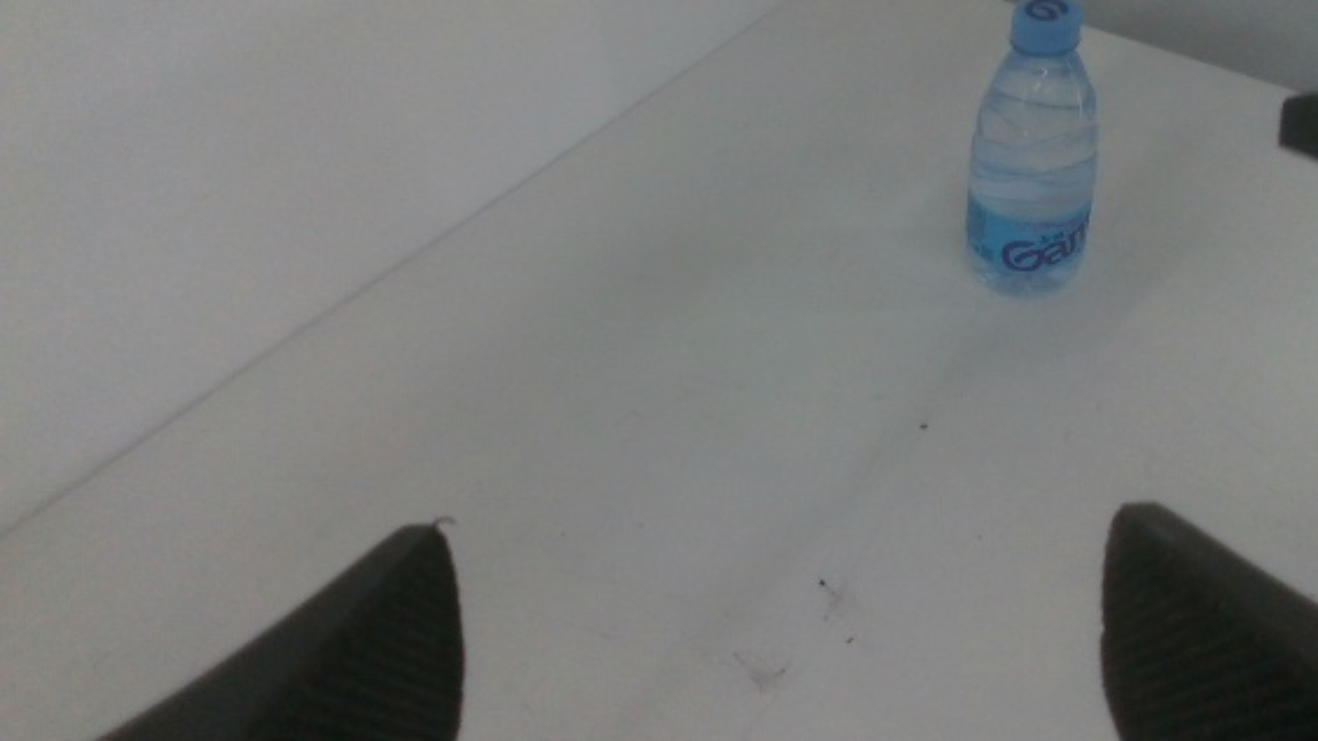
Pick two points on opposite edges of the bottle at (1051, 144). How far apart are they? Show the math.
Actual size ≈ 5.8 cm
Edges: (973, 144), (1094, 144)
Apparent size = 1094 − 973 = 121 px
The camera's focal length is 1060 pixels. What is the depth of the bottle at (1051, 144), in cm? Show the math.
Depth = focal length × actual size ÷ apparent size = 1060 × 5.8 ÷ 121 = 50.8 cm
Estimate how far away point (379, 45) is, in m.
0.605
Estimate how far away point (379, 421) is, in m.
0.603
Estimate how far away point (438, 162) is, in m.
0.672
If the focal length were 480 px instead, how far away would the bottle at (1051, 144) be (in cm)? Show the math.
Depth = focal length × actual size ÷ apparent size = 480 × 5.8 ÷ 121 = 23.0 cm
